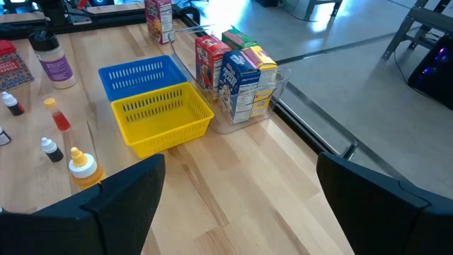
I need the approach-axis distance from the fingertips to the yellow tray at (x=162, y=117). 34.5 centimeters along the approach axis.
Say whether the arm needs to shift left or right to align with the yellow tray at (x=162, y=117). Left, judging by the image.
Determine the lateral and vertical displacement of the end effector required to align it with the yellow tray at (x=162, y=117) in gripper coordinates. Go 13.7 centimeters to the left and 9.0 centimeters down.
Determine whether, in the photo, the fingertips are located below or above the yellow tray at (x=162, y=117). In the photo, the fingertips are below the yellow tray at (x=162, y=117).
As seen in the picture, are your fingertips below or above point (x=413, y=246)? In the picture, the fingertips are above point (x=413, y=246).
